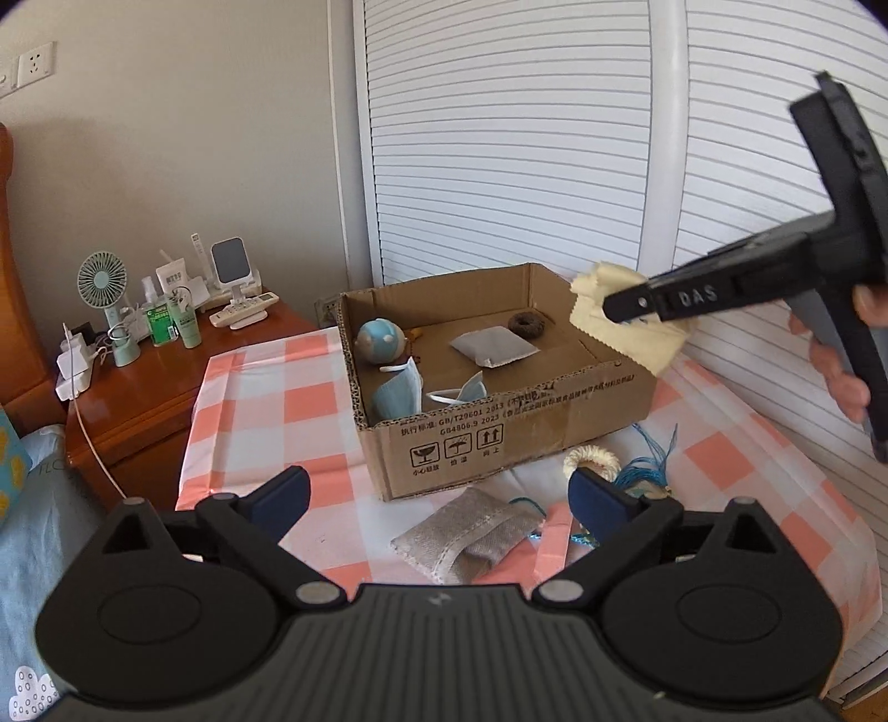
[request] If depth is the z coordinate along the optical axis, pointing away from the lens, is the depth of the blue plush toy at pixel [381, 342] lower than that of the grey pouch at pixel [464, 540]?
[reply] no
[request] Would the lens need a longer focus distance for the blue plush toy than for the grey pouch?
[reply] yes
